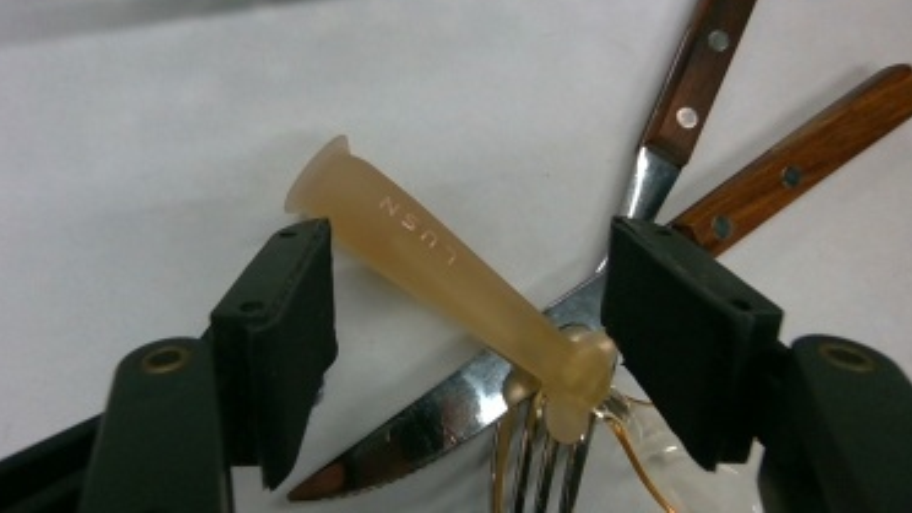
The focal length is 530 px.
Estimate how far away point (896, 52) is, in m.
0.171
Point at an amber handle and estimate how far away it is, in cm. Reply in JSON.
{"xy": [886, 101], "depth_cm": 15.2}
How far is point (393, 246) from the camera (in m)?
0.099
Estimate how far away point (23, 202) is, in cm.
11.2
